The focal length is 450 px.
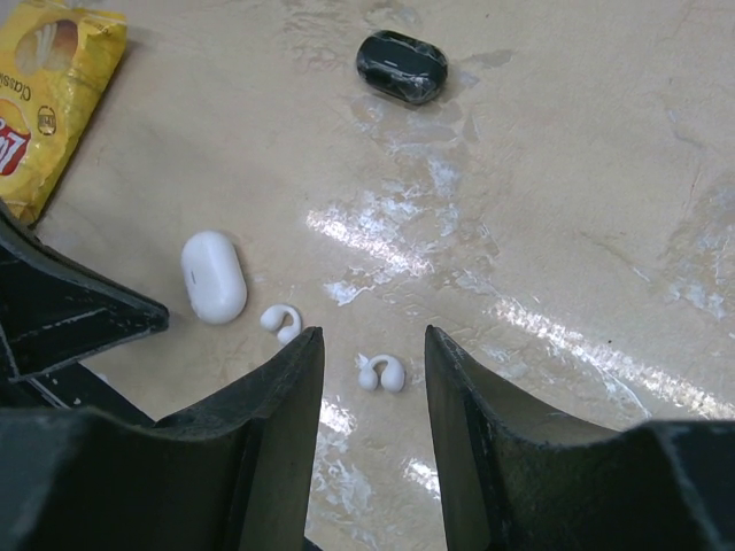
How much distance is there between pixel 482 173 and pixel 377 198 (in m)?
0.070

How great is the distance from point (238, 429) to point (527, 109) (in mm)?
287

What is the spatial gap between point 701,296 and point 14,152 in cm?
52.8

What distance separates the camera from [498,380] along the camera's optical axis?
9.7 centimetres

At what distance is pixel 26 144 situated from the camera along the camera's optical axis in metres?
0.389

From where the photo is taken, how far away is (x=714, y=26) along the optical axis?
270mm

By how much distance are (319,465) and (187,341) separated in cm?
12.9

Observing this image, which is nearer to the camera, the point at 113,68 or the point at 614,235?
the point at 614,235

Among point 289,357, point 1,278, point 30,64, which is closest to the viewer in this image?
point 289,357

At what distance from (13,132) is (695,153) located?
1.730 ft

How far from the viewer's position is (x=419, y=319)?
0.278 meters

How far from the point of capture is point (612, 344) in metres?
0.246

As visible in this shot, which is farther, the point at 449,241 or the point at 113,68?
the point at 113,68

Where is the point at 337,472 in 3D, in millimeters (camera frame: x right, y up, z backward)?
(-24, -114, -271)

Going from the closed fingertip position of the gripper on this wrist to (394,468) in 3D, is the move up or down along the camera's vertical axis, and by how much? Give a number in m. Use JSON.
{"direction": "down", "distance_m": 0.091}

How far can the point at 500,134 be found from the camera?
291 millimetres

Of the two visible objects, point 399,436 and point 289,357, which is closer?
point 289,357

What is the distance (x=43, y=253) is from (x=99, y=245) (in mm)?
132

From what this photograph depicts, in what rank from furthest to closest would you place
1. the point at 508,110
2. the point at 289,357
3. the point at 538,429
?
the point at 508,110 > the point at 289,357 > the point at 538,429

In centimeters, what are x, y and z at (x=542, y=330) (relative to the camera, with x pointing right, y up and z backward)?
(9.5, -2.7, -25.7)

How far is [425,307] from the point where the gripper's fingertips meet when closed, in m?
0.133

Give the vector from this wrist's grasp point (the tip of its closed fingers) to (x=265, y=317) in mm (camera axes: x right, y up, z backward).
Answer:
(-70, -5, -142)

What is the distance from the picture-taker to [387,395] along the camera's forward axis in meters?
0.273

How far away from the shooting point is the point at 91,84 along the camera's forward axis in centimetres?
37.8

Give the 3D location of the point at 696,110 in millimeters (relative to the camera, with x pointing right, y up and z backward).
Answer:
(187, 101, -261)

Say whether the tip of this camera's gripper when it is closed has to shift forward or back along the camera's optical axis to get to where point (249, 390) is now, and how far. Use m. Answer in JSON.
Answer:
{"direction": "back", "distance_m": 0.059}

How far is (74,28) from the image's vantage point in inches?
14.72
